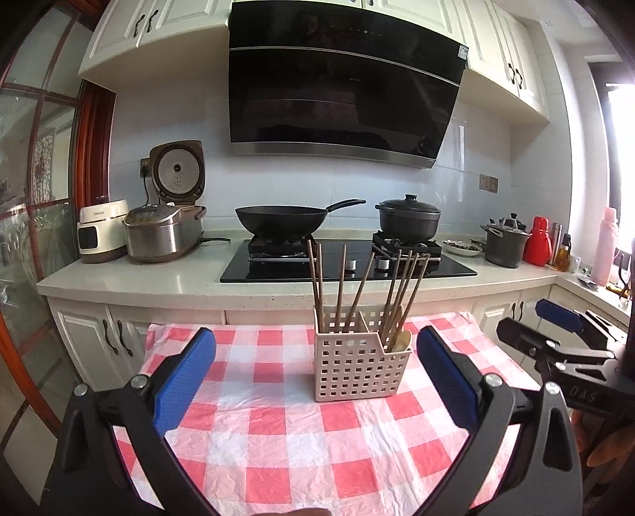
1. Report the depth value at the spot at pixel (142, 216).
The distance between the camera and the spot at pixel (142, 216) comes out to 0.632 meters.
2. depth of the spot at pixel (176, 89)
From the viewpoint of this photo, the spot at pixel (176, 89) is 0.801 meters away.
3. depth from camera for the spot at pixel (513, 243)
The estimated depth of the spot at pixel (513, 243) from the camera is 0.743 meters.
4. What is the direct line distance between the spot at pixel (176, 89) and the spot at pixel (454, 249)?
Going straight from the spot at pixel (176, 89) to the spot at pixel (454, 249) covers 1.467 meters.
5. Say the depth of the spot at pixel (374, 235).
Seen from the camera, the spot at pixel (374, 235) lies at a depth of 0.955 meters.
